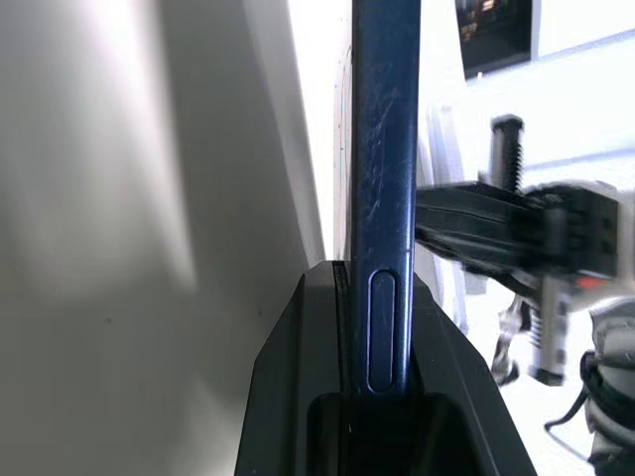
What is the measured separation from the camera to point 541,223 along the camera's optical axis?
0.158 metres

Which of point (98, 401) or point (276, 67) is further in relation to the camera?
point (276, 67)

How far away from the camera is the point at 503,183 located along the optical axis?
17.9 centimetres

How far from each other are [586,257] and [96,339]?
166 mm

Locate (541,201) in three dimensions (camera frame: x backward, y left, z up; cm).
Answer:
(-16.0, -9.2, 1.6)

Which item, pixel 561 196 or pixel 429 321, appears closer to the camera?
pixel 429 321

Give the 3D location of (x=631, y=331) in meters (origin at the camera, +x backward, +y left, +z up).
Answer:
(-0.244, -0.199, -0.059)

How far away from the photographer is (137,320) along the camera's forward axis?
0.083m

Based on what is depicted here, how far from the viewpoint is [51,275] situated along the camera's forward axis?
0.232 feet

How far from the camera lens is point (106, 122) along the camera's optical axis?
81 millimetres

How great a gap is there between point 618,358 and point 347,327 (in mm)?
280

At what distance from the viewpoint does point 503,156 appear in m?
0.182

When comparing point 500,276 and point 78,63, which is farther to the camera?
point 500,276

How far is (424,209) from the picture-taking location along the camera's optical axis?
144mm

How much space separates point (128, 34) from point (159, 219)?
0.142ft

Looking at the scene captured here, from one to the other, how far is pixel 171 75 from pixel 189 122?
0.012 m

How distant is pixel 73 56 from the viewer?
0.251 ft

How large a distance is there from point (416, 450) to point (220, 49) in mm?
118

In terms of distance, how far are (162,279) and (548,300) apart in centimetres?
14.5

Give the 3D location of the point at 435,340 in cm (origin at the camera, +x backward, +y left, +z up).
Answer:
(-6.8, -2.1, -1.8)

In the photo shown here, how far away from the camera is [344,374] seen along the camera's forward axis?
6.1 cm
